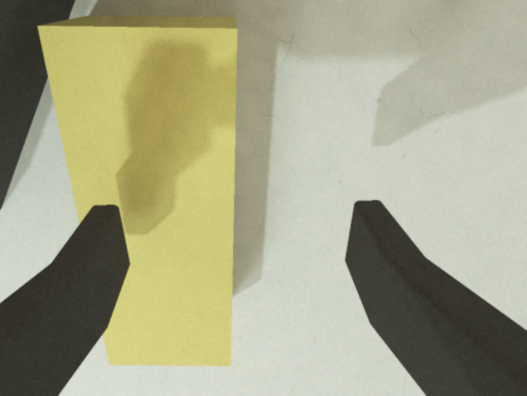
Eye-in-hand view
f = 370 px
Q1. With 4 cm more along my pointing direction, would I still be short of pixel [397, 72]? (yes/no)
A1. yes

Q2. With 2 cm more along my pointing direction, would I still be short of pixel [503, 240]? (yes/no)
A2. yes

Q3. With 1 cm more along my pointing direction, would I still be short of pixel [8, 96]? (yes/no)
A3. yes

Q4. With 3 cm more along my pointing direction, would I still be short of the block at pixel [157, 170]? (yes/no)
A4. no

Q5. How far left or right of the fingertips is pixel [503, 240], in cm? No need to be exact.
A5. I need to move sideways to line up with pixel [503, 240], and the move is 13 cm right.

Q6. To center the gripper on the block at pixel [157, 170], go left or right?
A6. To line up with the block at pixel [157, 170], the gripper must shift left.

